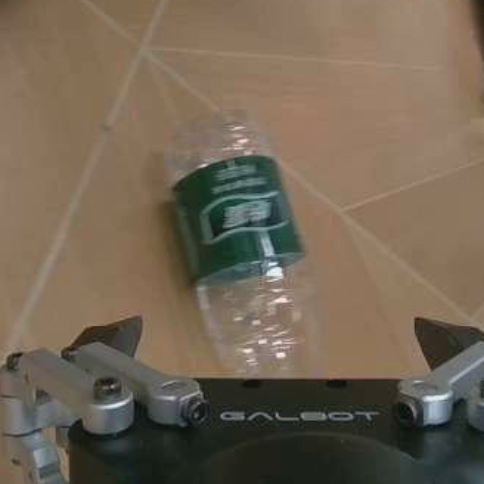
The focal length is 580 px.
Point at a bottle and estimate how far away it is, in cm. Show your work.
Pixel: (236, 244)
Endpoints: (187, 263), (299, 235)
Span in the image = √((299 - 187)² + (263 - 235)²) = 115 px
Real span ≈ 6.1 cm
Distance from the camera = focal length × real span / span in the image = 580 × 6.1 / 115 = 30.8 cm
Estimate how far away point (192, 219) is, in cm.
30.5
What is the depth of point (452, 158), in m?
0.710
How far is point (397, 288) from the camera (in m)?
0.483
